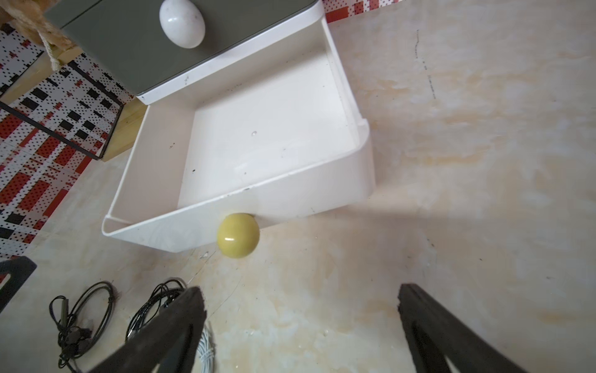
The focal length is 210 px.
Prompt: Which is closer to the end-of-arm tool, the round white knob at (181, 18) or the yellow knob at (239, 235)? Use a full sentence.
Response: Of the round white knob at (181, 18) and the yellow knob at (239, 235), the one with less distance to the fingertips is the yellow knob.

